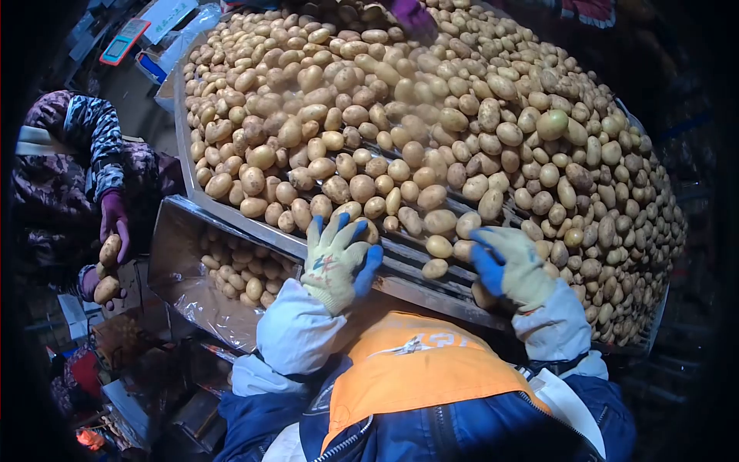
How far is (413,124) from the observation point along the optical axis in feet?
1.44

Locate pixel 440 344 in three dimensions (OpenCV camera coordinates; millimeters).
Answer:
(97, 162, 287)

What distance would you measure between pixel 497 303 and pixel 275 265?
0.58 metres

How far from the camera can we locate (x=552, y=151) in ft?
1.18

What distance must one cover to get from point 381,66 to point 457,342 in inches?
20.98

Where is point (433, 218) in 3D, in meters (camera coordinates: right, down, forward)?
(0.113, -0.015, 0.418)

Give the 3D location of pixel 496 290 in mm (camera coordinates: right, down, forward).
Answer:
(182, 92, 299)

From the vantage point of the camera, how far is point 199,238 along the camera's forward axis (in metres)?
0.59

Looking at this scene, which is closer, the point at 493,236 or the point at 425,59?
the point at 493,236

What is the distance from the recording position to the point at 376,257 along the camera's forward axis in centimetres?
36.4

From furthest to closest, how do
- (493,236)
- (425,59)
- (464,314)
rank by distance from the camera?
(425,59), (464,314), (493,236)

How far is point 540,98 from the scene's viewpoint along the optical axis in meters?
0.34

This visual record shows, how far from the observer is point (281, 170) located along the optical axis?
0.46 m

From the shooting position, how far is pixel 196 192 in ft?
1.33

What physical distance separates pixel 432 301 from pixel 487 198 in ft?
0.71

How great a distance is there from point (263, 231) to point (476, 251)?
363 millimetres

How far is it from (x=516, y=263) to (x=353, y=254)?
9.22 inches

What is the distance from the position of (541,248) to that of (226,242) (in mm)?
811

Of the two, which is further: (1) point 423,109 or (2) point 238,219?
(1) point 423,109

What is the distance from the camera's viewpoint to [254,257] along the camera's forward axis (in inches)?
24.54

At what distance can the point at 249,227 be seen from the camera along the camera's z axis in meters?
0.40

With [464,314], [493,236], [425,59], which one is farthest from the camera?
[425,59]

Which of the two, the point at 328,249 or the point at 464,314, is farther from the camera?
the point at 464,314
